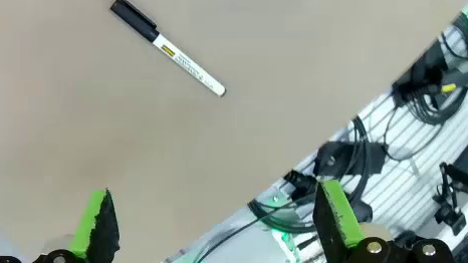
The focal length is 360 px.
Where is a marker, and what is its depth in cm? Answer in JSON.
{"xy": [123, 8], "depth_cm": 31.6}
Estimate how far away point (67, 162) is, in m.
0.343
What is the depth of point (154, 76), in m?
0.346
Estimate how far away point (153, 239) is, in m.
0.384
